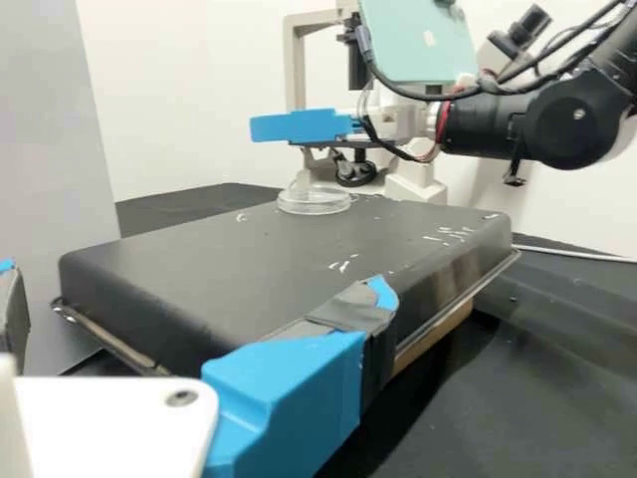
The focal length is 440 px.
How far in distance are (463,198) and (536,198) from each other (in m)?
0.128

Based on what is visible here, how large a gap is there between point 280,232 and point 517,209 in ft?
1.704

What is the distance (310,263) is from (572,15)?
59.3 cm

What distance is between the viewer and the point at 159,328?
0.282 meters

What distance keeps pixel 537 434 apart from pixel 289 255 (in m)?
0.220

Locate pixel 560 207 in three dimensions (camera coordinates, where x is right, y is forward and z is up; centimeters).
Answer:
(39.3, 72.3, 5.3)

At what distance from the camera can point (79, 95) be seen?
39.7cm

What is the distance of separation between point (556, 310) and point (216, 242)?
0.366 metres

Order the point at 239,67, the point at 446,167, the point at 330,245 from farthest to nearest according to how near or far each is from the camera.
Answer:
the point at 239,67, the point at 446,167, the point at 330,245

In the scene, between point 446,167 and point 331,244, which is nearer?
point 331,244

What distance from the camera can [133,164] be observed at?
121.0 cm

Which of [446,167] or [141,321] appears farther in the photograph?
[446,167]

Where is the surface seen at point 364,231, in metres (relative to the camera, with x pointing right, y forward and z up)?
(0.045, 0.413, 0.008)

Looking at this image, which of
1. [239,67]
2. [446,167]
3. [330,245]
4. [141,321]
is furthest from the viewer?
[239,67]

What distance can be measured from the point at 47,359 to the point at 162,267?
16.5cm

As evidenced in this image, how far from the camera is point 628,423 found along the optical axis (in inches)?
12.70

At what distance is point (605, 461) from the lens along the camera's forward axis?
0.292m

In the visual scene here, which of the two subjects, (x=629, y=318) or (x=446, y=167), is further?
(x=446, y=167)

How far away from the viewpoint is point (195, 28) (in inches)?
47.60

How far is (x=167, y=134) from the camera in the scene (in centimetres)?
124.1

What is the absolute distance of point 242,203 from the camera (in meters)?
1.072

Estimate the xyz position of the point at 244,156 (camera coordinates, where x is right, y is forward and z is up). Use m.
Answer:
(-0.204, 1.264, 0.238)

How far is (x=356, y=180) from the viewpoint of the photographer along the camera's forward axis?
2.422ft
